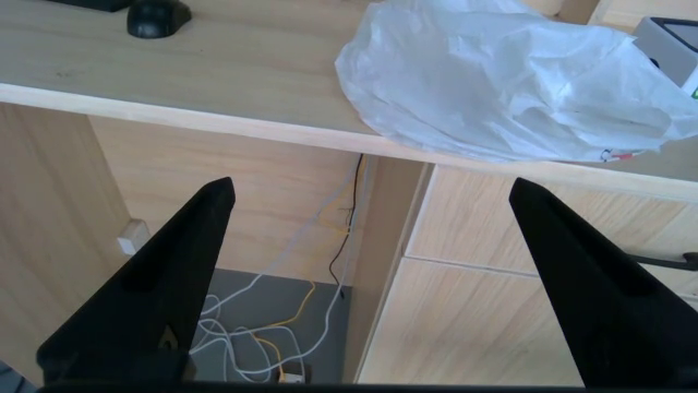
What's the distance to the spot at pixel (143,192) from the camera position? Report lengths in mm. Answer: ~1094 mm.
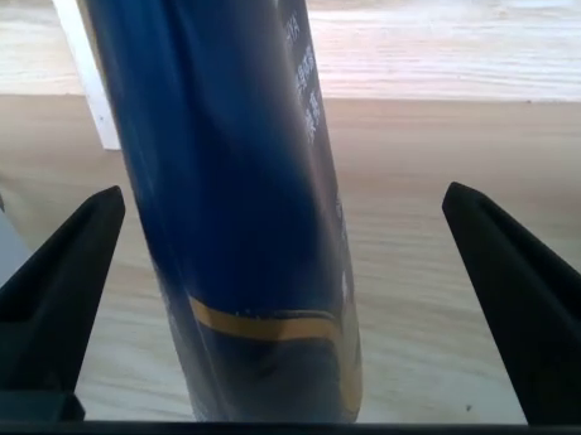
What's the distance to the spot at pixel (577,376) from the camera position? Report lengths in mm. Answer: ~76 mm.
